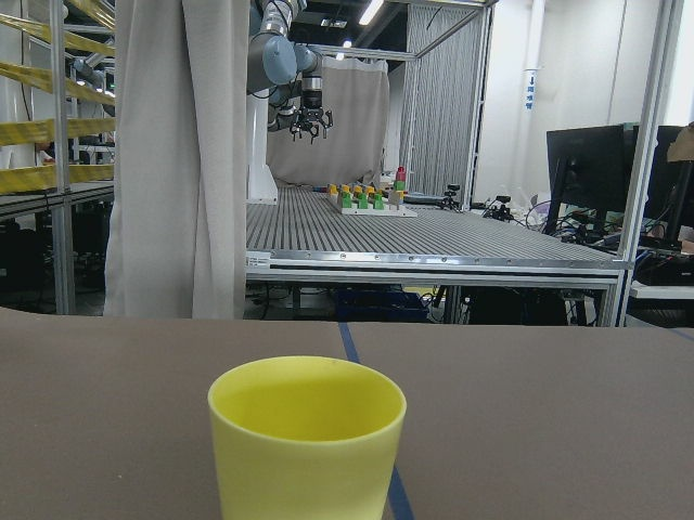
- Work out how far the surface at (557, 280) is from the camera's viewpoint.
- about 1.23 metres
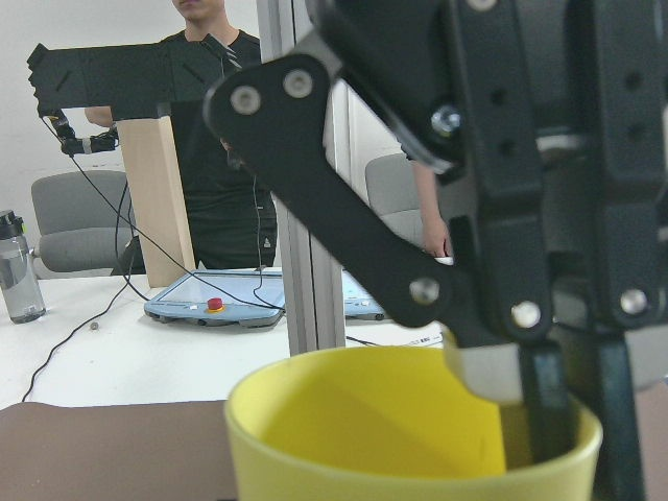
- Work out how far the surface at (628, 88) is from the camera's viewpoint.
- about 0.10 metres
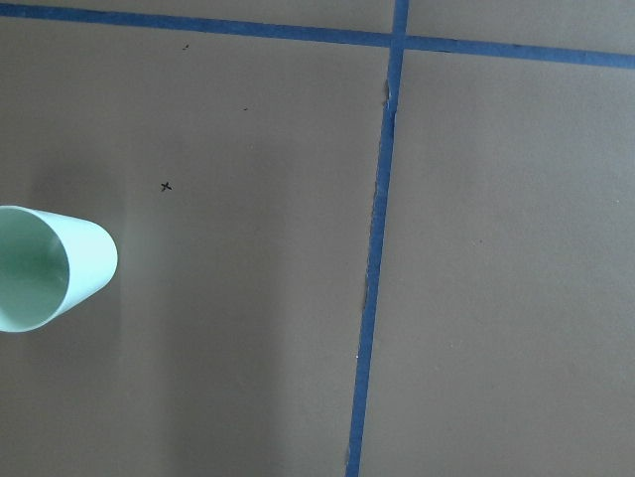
- Work out how far the surface at (73, 144) is from the camera's viewpoint.
- about 0.35 metres
